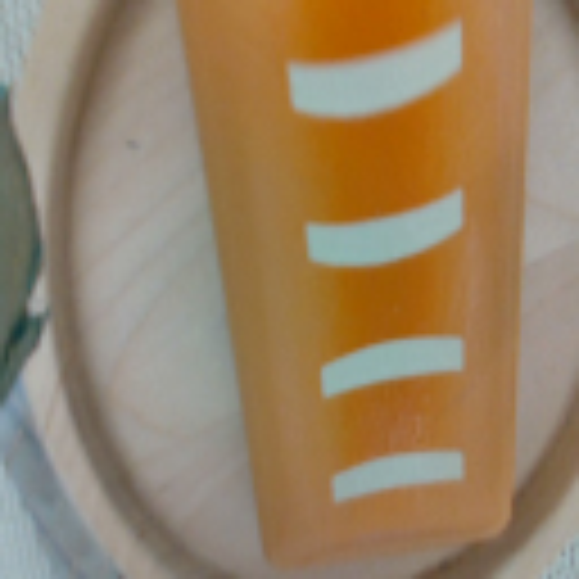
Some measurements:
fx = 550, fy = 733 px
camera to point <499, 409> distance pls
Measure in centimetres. 11.6 cm
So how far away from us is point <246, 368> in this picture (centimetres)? 11.7 cm
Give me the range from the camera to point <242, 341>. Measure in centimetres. 11.5 cm
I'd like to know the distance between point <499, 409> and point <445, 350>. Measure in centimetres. 1.9 cm
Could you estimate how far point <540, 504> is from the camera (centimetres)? 14.3 cm
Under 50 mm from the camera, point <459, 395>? no
